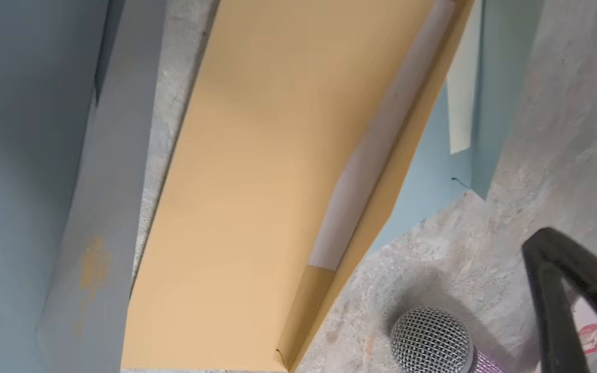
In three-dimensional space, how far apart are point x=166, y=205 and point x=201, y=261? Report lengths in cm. 3.1 cm
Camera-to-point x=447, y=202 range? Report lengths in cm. 26.3 cm
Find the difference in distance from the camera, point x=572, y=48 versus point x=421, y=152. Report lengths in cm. 4.3 cm
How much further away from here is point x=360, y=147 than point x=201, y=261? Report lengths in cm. 3.1 cm
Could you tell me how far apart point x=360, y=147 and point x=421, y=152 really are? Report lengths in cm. 4.5 cm
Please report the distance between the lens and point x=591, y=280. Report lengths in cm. 18.2 cm
